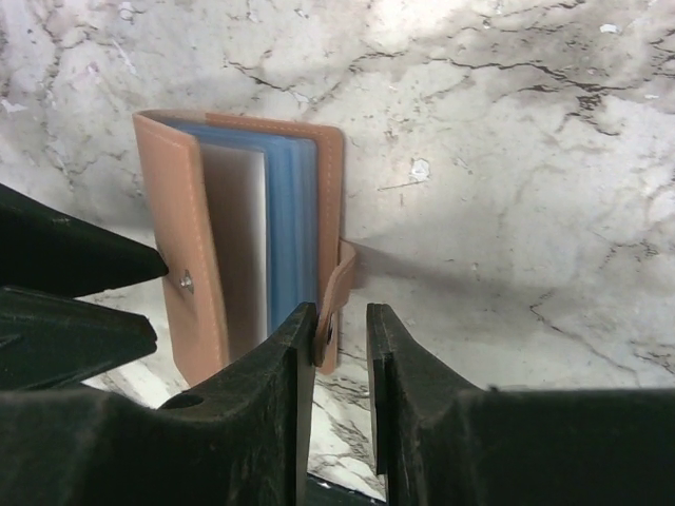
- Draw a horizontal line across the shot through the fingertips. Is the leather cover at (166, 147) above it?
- Yes.
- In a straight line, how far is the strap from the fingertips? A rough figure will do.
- 15 millimetres.
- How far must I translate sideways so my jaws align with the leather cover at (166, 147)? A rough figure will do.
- Left: 54 millimetres.
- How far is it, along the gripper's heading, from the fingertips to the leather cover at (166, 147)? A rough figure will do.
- 35 millimetres.
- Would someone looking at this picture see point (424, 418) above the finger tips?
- No.
